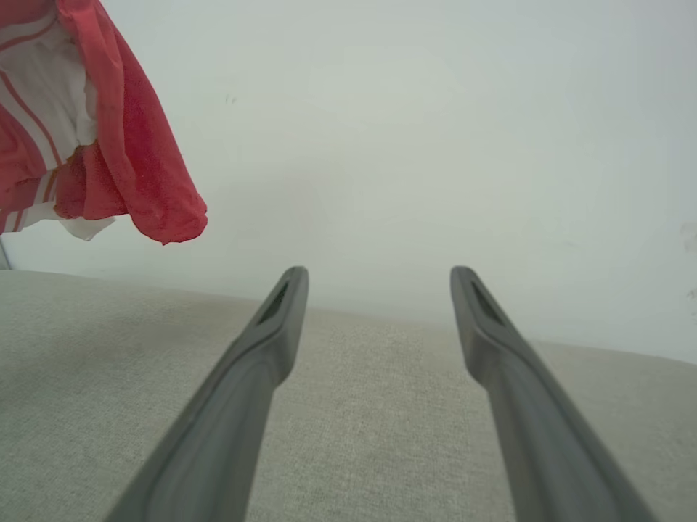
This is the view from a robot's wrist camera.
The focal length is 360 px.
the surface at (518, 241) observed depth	536 millimetres
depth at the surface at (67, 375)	323 millimetres
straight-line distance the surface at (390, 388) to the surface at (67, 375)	286 millimetres
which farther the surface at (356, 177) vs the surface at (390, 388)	The surface at (356, 177)
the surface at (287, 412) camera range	285 millimetres
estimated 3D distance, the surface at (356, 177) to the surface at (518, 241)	278 millimetres
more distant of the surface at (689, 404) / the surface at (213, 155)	The surface at (213, 155)
